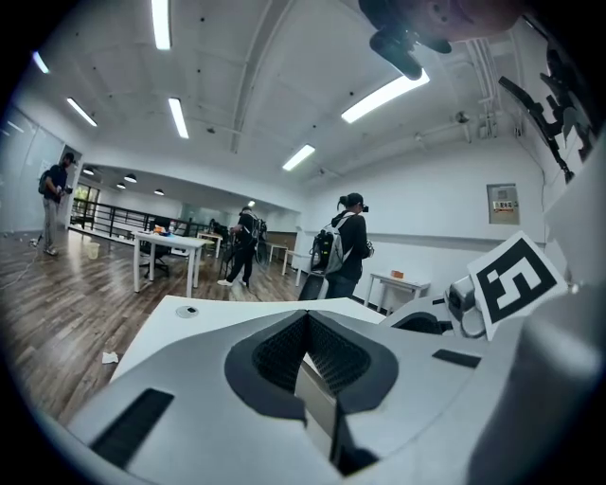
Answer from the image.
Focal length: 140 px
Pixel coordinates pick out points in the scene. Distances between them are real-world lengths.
Query: How far is the spot at (325, 116) to the spot at (313, 109)?
Result: About 0.24 m, straight-line.
Query: Point to a standing person, then give the depth in meters.
Result: (347, 248), 1.20 m
